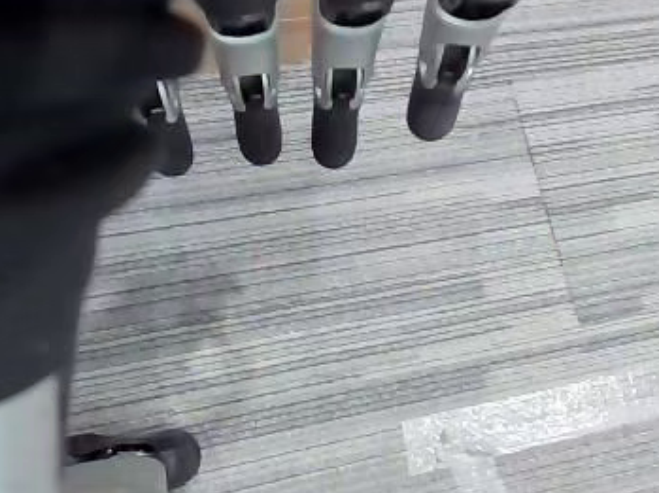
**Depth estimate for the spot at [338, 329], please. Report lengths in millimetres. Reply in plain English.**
The distance between the lens and the spot at [338, 329] is 605 mm.

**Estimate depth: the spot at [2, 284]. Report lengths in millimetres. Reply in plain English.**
Looking through the camera, the spot at [2, 284] is about 80 mm away.

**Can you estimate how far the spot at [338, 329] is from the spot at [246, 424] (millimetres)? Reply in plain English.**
The distance of the spot at [246, 424] from the spot at [338, 329] is about 131 mm.

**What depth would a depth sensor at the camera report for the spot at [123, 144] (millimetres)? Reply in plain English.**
The camera sees the spot at [123, 144] at a depth of 69 mm.

